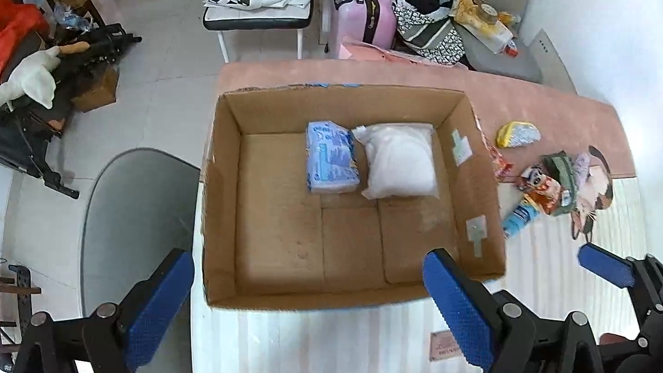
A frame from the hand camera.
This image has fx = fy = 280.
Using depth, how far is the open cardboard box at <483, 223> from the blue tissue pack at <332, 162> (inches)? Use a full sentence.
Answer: Measured point to point, the open cardboard box at <483, 223> and the blue tissue pack at <332, 162> are 8.3 in apart.
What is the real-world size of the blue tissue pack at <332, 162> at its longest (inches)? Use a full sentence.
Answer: The real-world length of the blue tissue pack at <332, 162> comes to approximately 3.8 in.
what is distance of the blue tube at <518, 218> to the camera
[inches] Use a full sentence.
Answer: The blue tube at <518, 218> appears at a camera distance of 13.6 in.
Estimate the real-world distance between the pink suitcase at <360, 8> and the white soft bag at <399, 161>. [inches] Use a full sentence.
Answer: The actual distance between the pink suitcase at <360, 8> and the white soft bag at <399, 161> is close to 29.5 in.
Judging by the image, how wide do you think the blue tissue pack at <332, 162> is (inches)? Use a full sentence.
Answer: The blue tissue pack at <332, 162> is approximately 2.5 in in width.
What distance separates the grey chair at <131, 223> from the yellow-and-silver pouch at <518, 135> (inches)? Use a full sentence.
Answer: The distance of the grey chair at <131, 223> from the yellow-and-silver pouch at <518, 135> is about 23.9 in.
